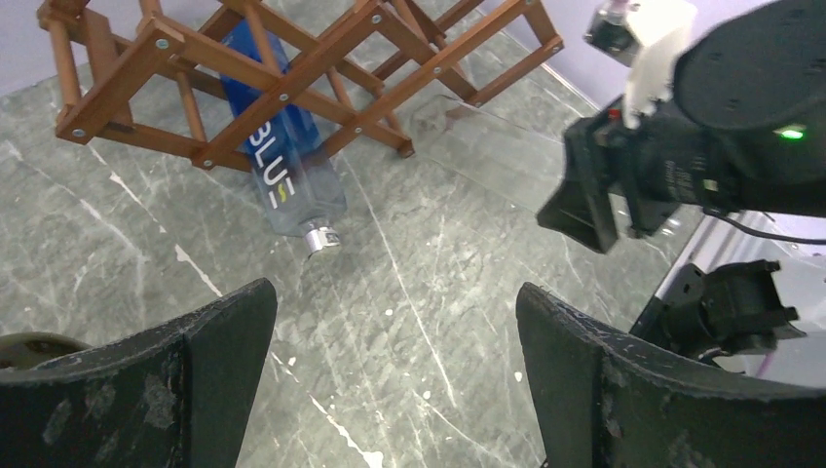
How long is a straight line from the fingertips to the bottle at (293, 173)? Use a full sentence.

The bottle at (293, 173) is located 27.8 cm from the end effector's fingertips.

